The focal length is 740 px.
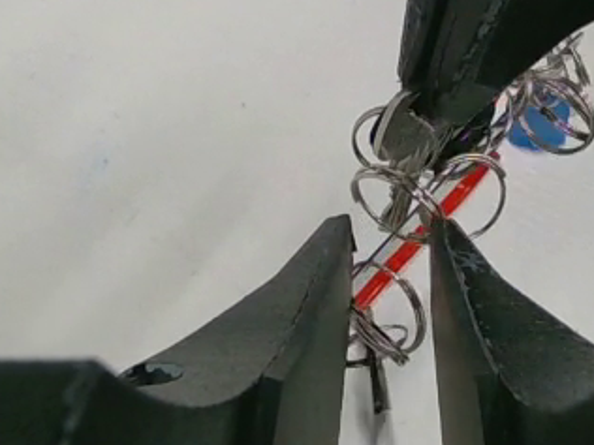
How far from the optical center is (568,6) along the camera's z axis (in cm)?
12.2

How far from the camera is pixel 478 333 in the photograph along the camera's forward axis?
3.44 inches

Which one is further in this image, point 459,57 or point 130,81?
point 130,81

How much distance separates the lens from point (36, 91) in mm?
413

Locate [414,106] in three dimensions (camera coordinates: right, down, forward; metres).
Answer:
(0.023, -0.023, 0.143)

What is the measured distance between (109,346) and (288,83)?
0.544ft

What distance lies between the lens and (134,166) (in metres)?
0.393

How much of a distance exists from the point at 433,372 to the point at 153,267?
0.142 m

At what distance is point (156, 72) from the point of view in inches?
16.46

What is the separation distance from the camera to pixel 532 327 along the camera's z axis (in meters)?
0.089

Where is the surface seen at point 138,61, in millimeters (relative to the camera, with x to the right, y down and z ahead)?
(-88, -91, 421)

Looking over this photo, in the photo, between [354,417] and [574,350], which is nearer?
[574,350]

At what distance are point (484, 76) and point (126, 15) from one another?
0.347 metres

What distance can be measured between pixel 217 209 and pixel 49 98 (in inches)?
4.50

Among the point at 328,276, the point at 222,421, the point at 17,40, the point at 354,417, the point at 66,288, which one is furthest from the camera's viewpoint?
the point at 17,40

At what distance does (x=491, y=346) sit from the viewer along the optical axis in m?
0.083

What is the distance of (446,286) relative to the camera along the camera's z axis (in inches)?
4.12

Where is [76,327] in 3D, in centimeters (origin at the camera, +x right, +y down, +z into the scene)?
(-9.9, 4.7, 35.7)

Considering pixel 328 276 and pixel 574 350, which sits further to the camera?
pixel 328 276

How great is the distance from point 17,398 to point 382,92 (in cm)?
38.8

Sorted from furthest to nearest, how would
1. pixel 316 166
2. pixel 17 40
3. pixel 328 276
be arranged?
pixel 17 40, pixel 316 166, pixel 328 276

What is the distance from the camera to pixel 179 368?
80mm

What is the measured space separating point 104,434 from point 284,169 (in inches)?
14.05
